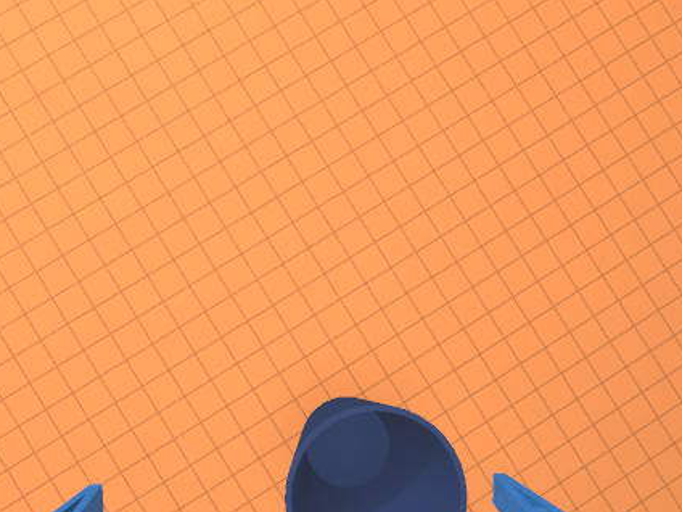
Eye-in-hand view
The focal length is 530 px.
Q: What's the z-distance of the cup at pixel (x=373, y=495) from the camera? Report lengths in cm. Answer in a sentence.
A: From the viewpoint of this photo, the cup at pixel (x=373, y=495) is 32.2 cm away.
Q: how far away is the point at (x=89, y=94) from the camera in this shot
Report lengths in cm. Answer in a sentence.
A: The point at (x=89, y=94) has a depth from the camera of 34.3 cm.
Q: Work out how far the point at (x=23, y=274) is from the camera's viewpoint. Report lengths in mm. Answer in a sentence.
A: The depth of the point at (x=23, y=274) is 326 mm.
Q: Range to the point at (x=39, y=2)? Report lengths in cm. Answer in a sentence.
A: The distance between the lens and the point at (x=39, y=2) is 34.4 cm.
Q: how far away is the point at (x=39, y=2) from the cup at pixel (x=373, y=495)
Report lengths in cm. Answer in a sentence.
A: Measured point to point, the cup at pixel (x=373, y=495) and the point at (x=39, y=2) are 38.4 cm apart.
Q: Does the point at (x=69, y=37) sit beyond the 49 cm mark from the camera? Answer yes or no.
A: no
